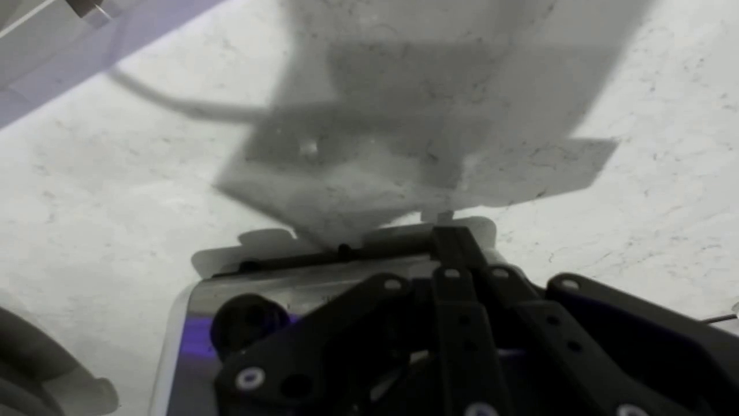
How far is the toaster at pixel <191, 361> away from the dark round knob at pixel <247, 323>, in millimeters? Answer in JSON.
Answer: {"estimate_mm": 26}
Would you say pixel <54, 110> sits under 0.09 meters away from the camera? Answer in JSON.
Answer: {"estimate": false}
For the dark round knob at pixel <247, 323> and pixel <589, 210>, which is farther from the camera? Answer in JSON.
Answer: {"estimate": "pixel <589, 210>"}
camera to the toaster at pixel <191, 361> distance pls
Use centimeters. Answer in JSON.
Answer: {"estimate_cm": 16.3}
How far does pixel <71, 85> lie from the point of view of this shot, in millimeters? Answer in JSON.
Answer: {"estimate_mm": 127}
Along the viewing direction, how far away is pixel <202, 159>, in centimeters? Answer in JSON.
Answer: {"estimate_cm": 15.6}
